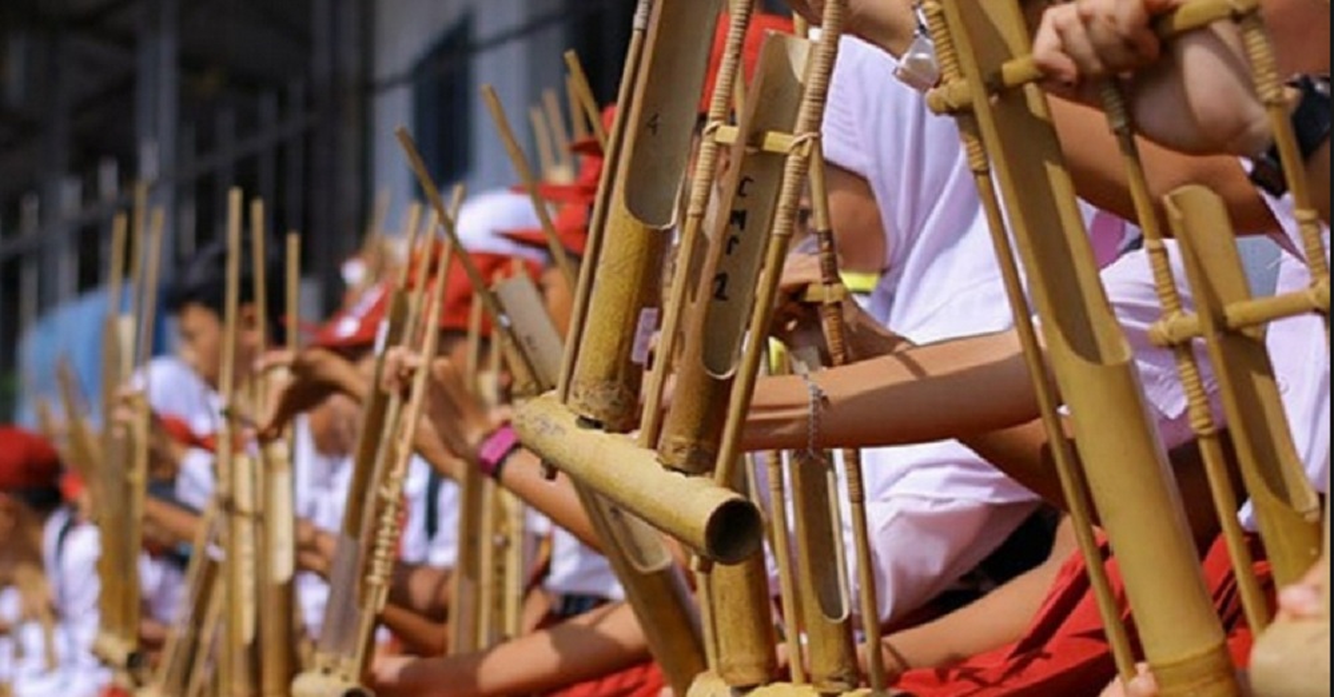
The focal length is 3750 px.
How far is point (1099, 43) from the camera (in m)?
2.087
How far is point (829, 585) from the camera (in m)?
2.579
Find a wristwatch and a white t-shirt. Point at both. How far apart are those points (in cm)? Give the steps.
Wristwatch: at (1303, 131), depth ≈ 207.5 cm
White t-shirt: at (919, 254), depth ≈ 310.9 cm
Offset across the image ≈ 14.9 cm
Depth offset = 310.9 - 207.5 = 103.4 cm
Distance = √(offset across the image² + depth offset²) = √(14.9² + 103.4²) = 104.5 cm
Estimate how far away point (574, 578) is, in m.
3.806
